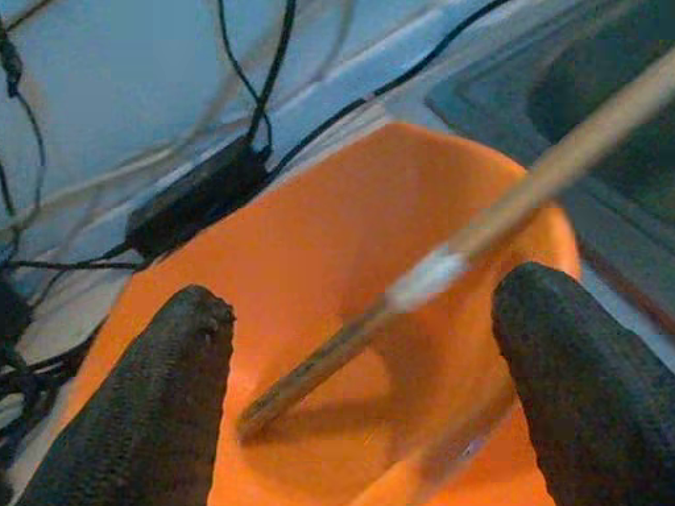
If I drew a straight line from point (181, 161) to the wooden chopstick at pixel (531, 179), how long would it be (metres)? 0.391 m
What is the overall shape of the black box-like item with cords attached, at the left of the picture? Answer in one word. Rectangular
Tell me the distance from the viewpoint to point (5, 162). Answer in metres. 0.458 m
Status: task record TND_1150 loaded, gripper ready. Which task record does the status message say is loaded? TND_1150
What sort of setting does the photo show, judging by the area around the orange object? A cluttered surface with cables
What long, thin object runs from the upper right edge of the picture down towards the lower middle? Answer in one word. Stick
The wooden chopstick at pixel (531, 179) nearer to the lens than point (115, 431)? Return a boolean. False
